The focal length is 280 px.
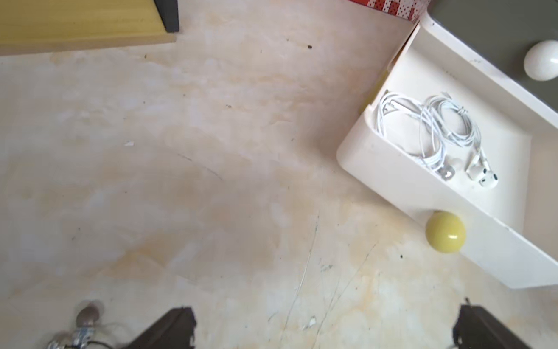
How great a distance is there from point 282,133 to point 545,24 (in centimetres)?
25.2

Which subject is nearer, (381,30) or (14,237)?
(14,237)

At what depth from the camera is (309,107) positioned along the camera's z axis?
1.152ft

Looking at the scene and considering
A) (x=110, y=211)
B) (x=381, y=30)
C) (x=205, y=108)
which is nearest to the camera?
(x=110, y=211)

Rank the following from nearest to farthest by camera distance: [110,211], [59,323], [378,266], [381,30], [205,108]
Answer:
[59,323], [110,211], [378,266], [205,108], [381,30]

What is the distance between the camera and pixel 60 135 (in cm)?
27.7

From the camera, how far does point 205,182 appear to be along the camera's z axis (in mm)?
286

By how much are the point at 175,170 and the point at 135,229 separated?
5.6 cm

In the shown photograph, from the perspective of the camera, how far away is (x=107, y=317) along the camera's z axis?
0.231 m

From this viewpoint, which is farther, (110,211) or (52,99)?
(52,99)

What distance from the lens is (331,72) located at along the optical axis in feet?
1.265

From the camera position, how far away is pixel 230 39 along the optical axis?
0.368 m

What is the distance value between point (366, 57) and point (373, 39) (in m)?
0.048

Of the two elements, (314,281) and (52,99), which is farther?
(52,99)

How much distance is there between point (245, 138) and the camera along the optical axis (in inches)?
12.35

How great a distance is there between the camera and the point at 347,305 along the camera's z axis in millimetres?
264

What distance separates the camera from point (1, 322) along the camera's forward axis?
22.1 cm

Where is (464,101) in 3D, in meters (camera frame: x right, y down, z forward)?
(0.211, -0.078, 0.295)

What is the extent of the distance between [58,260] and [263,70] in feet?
0.842

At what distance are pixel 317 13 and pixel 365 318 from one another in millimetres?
400

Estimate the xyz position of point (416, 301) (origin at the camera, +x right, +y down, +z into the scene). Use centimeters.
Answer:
(14.1, 12.1, 27.8)

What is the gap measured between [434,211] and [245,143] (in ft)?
0.640

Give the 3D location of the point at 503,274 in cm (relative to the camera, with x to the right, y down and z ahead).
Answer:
(18.7, 7.8, 21.6)
